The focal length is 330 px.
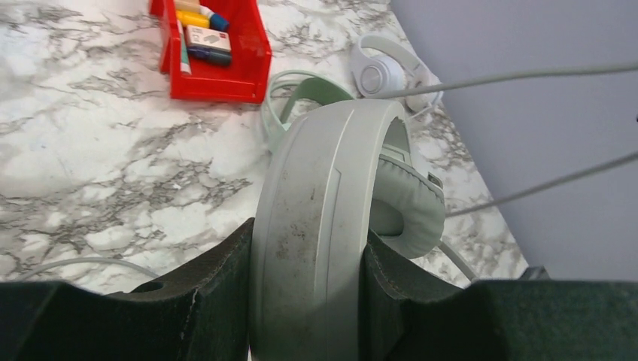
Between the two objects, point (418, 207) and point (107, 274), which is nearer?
point (418, 207)

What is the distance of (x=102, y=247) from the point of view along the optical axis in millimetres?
312

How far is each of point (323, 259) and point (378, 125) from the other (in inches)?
2.32

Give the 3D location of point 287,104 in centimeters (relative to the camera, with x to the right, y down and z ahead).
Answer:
(-4.9, -11.2, 45.9)

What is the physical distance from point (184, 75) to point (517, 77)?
2.121 feet

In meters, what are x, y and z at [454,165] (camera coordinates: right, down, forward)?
(0.289, -0.042, 0.711)

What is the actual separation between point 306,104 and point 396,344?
0.493 metres

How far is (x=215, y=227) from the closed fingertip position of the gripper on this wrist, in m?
0.259

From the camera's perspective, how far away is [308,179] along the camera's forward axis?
0.118 metres

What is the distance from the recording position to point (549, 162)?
681 mm

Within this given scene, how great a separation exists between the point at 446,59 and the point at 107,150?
28.86 inches

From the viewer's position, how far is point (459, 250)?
616mm

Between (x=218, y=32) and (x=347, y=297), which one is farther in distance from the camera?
(x=218, y=32)

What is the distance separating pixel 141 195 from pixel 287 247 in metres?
0.298

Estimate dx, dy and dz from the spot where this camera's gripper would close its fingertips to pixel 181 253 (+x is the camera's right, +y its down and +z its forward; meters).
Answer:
(-0.144, 0.056, 0.199)

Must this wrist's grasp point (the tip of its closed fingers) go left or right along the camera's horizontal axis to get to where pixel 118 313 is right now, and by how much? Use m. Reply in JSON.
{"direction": "left", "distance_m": 0.021}

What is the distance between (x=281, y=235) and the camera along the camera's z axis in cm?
11.2

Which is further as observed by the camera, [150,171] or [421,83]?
[421,83]

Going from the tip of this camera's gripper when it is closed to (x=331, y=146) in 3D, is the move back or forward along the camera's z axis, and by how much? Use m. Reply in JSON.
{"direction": "back", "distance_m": 0.025}

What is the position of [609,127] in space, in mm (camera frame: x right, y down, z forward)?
(532, -105, 596)

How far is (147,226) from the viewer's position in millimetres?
339

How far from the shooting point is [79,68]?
356 millimetres

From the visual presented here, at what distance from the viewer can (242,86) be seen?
1.371 feet

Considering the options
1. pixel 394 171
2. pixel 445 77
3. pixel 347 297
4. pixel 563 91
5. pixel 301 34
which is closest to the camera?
pixel 347 297

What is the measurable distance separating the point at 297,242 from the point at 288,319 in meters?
0.025

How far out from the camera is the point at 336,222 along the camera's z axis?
10.8 centimetres

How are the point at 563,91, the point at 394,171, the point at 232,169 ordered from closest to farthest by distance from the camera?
the point at 394,171 < the point at 232,169 < the point at 563,91
